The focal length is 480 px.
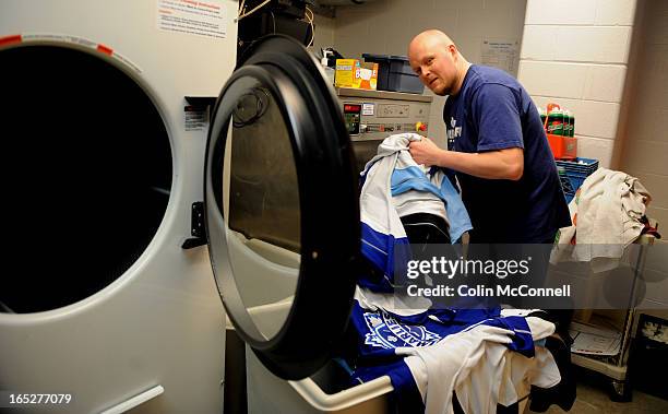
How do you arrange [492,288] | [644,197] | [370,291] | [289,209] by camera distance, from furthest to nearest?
[644,197], [492,288], [370,291], [289,209]

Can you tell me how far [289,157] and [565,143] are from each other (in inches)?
71.9

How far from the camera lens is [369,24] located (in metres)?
3.68

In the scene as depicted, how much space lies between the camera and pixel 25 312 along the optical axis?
104cm

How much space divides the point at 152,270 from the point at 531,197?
1.35m

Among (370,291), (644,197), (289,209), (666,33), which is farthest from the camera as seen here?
(666,33)

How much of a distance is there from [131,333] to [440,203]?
0.97 meters

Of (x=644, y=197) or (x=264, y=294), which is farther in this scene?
(x=644, y=197)

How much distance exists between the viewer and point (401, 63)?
286 centimetres

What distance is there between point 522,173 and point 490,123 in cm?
21

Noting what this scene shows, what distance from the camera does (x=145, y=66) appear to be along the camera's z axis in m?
1.01

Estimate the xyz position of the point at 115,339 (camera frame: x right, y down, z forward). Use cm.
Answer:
(-50, 30, 109)

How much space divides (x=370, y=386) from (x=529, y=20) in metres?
2.24

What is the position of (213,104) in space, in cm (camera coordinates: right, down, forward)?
(-30, -25, 117)

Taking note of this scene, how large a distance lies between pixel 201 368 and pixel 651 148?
271 centimetres

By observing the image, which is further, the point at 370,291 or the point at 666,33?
the point at 666,33

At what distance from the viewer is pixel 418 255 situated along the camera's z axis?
1525 millimetres

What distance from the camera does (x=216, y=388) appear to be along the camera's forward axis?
1.37 m

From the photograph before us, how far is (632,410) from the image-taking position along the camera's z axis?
2.23 metres

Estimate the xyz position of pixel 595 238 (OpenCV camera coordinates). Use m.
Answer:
(1.15, 0.14, 2.09)

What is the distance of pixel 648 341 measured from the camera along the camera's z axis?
7.66 ft

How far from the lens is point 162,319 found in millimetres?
1174
